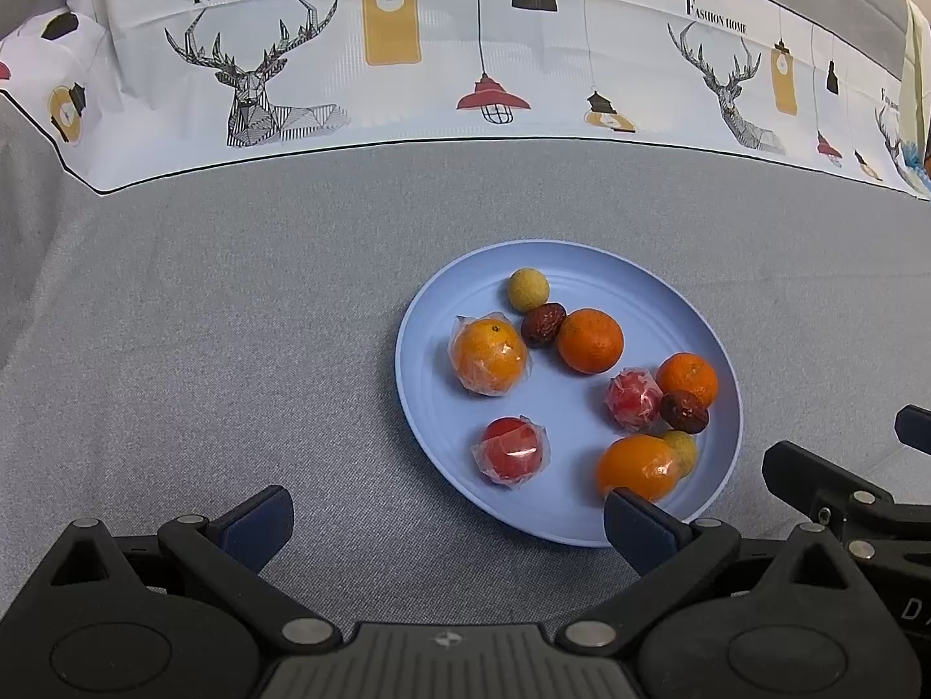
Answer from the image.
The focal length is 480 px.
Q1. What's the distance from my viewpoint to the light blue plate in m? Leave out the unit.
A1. 0.226

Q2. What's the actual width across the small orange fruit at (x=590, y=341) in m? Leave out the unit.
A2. 0.039

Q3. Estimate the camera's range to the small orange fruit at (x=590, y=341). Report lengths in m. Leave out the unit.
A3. 0.260

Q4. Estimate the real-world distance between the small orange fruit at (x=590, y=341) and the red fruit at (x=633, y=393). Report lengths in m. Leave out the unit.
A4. 0.039

